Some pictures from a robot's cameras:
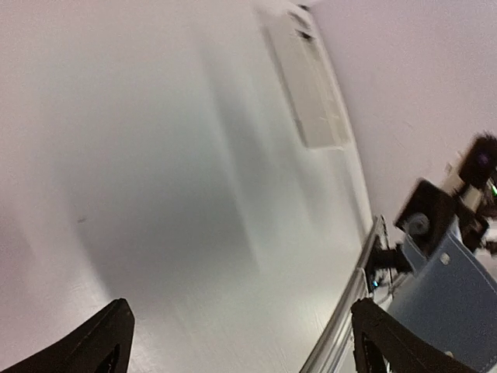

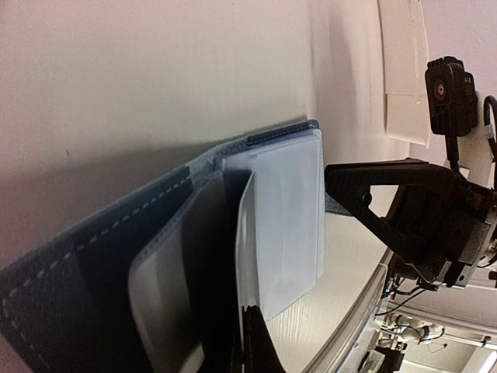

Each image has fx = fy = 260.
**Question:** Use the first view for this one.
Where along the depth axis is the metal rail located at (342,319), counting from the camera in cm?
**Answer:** 47.3 cm

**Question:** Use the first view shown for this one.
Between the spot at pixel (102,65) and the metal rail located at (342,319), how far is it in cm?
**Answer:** 58.1 cm

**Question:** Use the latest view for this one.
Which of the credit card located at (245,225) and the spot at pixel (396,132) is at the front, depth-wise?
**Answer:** the credit card located at (245,225)

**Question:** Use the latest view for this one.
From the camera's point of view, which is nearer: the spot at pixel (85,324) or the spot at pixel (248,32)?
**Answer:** the spot at pixel (85,324)

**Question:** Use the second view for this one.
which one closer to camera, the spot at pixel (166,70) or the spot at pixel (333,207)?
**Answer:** the spot at pixel (166,70)

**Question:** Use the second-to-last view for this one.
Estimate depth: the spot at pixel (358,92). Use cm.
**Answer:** 73.5 cm

